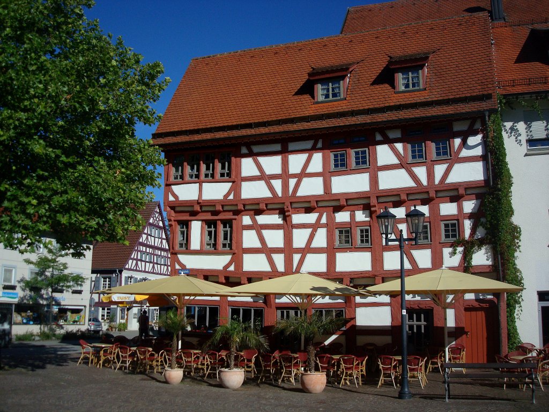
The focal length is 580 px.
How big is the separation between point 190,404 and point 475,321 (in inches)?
383

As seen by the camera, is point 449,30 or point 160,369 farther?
point 449,30

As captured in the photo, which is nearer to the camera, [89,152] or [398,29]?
[89,152]

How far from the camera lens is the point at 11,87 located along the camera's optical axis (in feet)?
45.8

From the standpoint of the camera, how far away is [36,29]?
15.8m

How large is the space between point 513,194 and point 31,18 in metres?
14.9

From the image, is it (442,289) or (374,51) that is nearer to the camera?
(442,289)

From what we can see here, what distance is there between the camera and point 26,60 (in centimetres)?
1429

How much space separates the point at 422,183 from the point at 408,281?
199 inches

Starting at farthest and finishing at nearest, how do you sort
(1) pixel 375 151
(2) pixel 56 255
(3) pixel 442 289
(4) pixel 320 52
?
(2) pixel 56 255
(4) pixel 320 52
(1) pixel 375 151
(3) pixel 442 289

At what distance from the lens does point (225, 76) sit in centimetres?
2420

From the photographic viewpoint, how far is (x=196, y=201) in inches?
833

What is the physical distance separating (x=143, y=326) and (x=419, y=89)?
13.7m

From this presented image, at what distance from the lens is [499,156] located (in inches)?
699

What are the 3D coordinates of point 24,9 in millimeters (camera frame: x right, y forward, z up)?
(-6465, 14867, 5079)

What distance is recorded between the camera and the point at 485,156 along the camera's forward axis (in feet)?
59.4

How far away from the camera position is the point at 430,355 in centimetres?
1681

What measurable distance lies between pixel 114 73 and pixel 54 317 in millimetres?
27335

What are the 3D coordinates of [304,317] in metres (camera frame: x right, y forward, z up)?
(0.79, 15.08, -2.92)

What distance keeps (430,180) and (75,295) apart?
3006cm

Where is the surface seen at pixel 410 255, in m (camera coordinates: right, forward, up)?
(4.38, 18.47, -1.58)

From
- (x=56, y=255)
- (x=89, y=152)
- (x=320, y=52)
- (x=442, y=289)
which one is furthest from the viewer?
(x=56, y=255)

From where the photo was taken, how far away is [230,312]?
67.2ft
